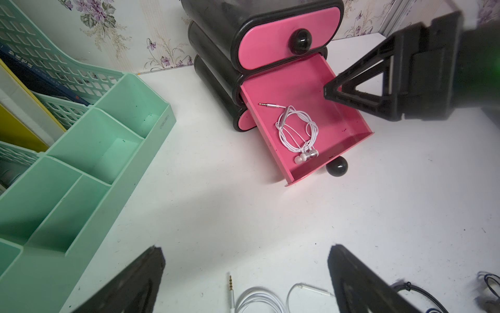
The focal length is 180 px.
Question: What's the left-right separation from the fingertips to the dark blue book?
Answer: Left 32.6 centimetres

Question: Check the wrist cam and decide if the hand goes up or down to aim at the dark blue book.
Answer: Up

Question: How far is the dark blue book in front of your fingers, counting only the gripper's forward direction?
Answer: Around 24.0 centimetres

